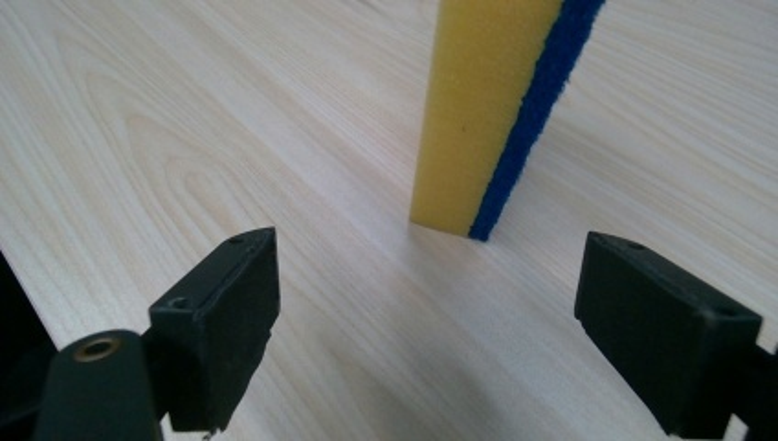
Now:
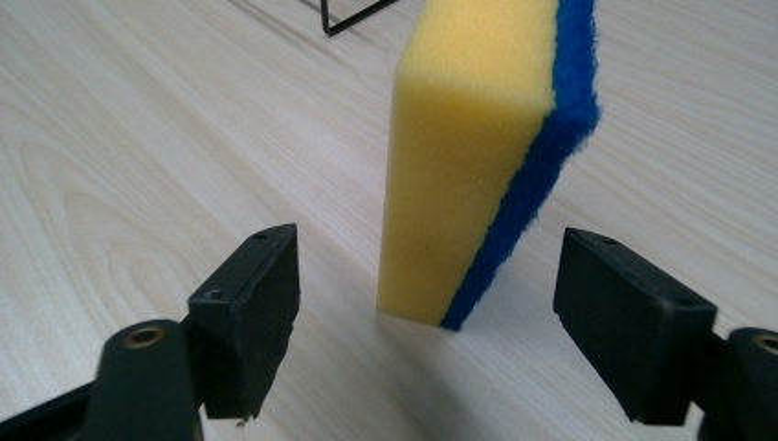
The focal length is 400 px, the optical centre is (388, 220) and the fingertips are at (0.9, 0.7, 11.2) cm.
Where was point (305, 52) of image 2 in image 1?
[343, 1]
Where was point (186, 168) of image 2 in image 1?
[233, 97]
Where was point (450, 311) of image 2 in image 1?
[480, 217]
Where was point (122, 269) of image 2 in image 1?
[177, 179]
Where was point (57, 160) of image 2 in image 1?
[118, 88]
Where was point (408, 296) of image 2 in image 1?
[438, 208]
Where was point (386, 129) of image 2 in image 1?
[419, 69]
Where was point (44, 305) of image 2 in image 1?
[113, 208]
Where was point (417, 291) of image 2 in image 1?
[447, 202]
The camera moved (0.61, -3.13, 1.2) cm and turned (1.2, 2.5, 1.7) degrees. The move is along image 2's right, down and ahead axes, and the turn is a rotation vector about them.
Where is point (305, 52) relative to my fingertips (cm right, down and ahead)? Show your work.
Match in image 1: (343, 1)
Lens distortion: small
With the camera's turn undone = (343, 1) rotated by (-1.2, -2.5, -1.7) degrees = (319, 12)
Shift in y = 12 - 52 = -40 px
Pixels from centre = 12 - 220 = -208 px
Depth = (focal length · move down - pixels from centre · move ahead) / shift = (400 · (-3.13) - (-208) · 1.2) / (-40) = (-1252 - (-249.6)) / (-40) = -1002.4 / (-40) = 25.1 cm
Right of the camera = (x - centre x) · depth / focal length = (305 - 388) · 25.1 / 400 = -5.2 cm
Down from the camera = (y - centre y) · depth / focal length = (52 - 220) · 25.1 / 400 = -10.5 cm
From the fingertips = (right, down, depth) - fingertips = (-5.2, -10.5, 25.1) - (0.9, 0.7, 11.2) = (-6.1, -11.2, 13.9) cm
If I closed now, would that point be between the fingertips? no
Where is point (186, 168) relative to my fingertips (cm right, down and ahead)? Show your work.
Match in image 1: (233, 97)
Lens distortion: small
With the camera's turn undone = (233, 97) rotated by (-1.2, -2.5, -1.7) degrees = (210, 109)
Shift in y = 109 - 168 = -59 px
Pixels from centre = 109 - 220 = -111 px
Depth = (focal length · move down - pixels from centre · move ahead) / shift = (400 · (-3.13) - (-111) · 1.2) / (-59) = (-1252 - (-133.2)) / (-59) = -1118.8 / (-59) = 19.0 cm
Right of the camera = (x - centre x) · depth / focal length = (186 - 388) · 19.0 / 400 = -9.6 cm
Down from the camera = (y - centre y) · depth / focal length = (168 - 220) · 19.0 / 400 = -2.5 cm
From the fingertips = (right, down, depth) - fingertips = (-9.6, -2.5, 19.0) - (0.9, 0.7, 11.2) = (-10.5, -3.2, 7.8) cm
If I closed now, would that point be between the fingertips? no
